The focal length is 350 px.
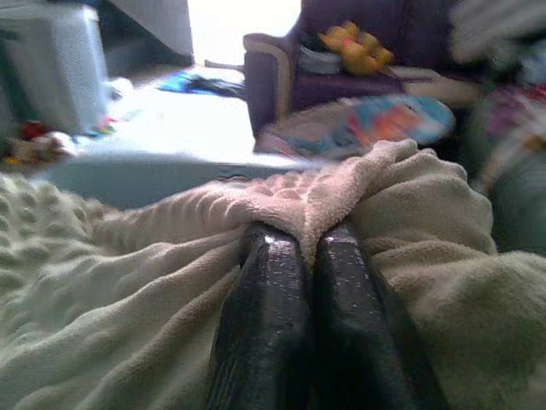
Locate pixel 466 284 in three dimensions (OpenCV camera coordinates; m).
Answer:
(0.036, 0.016, 0.065)

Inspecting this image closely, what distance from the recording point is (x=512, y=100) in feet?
3.46

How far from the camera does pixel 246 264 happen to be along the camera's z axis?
76 mm

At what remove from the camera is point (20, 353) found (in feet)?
0.29

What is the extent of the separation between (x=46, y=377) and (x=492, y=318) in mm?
99

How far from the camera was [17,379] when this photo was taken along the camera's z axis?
0.282 ft

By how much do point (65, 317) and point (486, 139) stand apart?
1.20 metres

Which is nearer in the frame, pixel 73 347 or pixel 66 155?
pixel 73 347

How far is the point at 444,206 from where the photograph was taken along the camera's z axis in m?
0.11

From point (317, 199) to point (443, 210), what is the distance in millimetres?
41

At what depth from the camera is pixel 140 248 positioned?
15.6 cm

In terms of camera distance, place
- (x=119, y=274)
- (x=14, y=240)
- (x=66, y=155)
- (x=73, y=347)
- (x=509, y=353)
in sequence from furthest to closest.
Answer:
(x=66, y=155), (x=14, y=240), (x=119, y=274), (x=73, y=347), (x=509, y=353)

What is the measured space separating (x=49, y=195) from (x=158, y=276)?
11.3cm

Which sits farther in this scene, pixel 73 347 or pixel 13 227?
pixel 13 227

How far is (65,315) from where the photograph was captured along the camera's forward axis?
11.6 centimetres

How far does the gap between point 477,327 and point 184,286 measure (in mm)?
69

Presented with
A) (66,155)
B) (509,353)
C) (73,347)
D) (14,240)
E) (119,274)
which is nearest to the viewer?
(509,353)

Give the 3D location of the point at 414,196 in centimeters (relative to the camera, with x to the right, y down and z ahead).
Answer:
(4.3, -0.1, 10.8)

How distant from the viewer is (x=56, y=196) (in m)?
0.18

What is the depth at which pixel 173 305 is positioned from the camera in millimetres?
93

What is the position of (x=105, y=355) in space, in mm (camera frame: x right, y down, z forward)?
(-42, 39, 87)

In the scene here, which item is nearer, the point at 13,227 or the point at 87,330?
the point at 87,330
